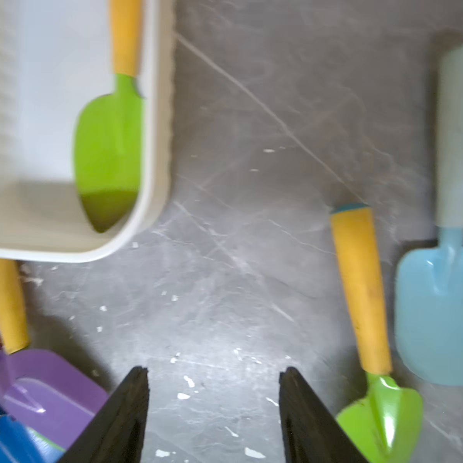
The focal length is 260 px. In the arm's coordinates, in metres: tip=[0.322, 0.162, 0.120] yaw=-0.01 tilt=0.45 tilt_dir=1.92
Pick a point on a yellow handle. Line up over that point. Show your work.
Yellow handle: at (354, 235)
Spot straight below the gripper: (234, 295)
Offset right in the picture ≈ 0.080 m
Offset up in the picture ≈ 0.047 m
Picture right, in the arm's axes = (cos(yaw), sin(yaw)) = (cos(-0.01), sin(-0.01)) = (1.000, -0.010)
Picture up, in the arm's axes = (-sin(yaw), cos(yaw)) = (0.010, 1.000)
Move = offset right × picture right + offset up × picture up = 0.080 × (1.000, -0.010) + 0.047 × (0.010, 1.000) = (0.080, 0.046) m
New position = tip + move = (0.322, 0.162) + (0.080, 0.046) = (0.402, 0.208) m
Distance to move = √(0.080² + 0.046²) = 0.092 m
Already lined up (within 0.02 m)? 0.092 ≥ 0.02, so no
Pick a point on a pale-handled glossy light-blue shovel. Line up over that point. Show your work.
Pale-handled glossy light-blue shovel: at (460, 286)
Spot straight below the gripper: (234, 295)
Offset right in the picture ≈ 0.150 m
Offset up in the picture ≈ 0.014 m
Picture right, in the arm's axes = (cos(yaw), sin(yaw)) = (cos(-0.01), sin(-0.01)) = (1.000, -0.010)
Picture up, in the arm's axes = (-sin(yaw), cos(yaw)) = (0.010, 1.000)
Move = offset right × picture right + offset up × picture up = 0.150 × (1.000, -0.010) + 0.014 × (0.010, 1.000) = (0.150, 0.013) m
New position = tip + move = (0.322, 0.162) + (0.150, 0.013) = (0.472, 0.175) m
Distance to move = √(0.150² + 0.013²) = 0.151 m
Already lined up (within 0.02 m)? 0.151 ≥ 0.02, so no
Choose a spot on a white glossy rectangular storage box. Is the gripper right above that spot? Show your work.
White glossy rectangular storage box: at (7, 63)
Spot straight below the gripper: (234, 295)
Offset right in the picture ≈ -0.181 m
Offset up in the picture ≈ 0.172 m
Picture right, in the arm's axes = (cos(yaw), sin(yaw)) = (cos(-0.01), sin(-0.01)) = (1.000, -0.010)
Picture up, in the arm's axes = (-sin(yaw), cos(yaw)) = (0.010, 1.000)
Move = offset right × picture right + offset up × picture up = -0.181 × (1.000, -0.010) + 0.172 × (0.010, 1.000) = (-0.179, 0.174) m
New position = tip + move = (0.322, 0.162) + (-0.179, 0.174) = (0.143, 0.336) m
Distance to move = √((-0.179)² + 0.174²) = 0.250 m
Lined up (within 0.02 m)? 0.250 ≥ 0.02, so no
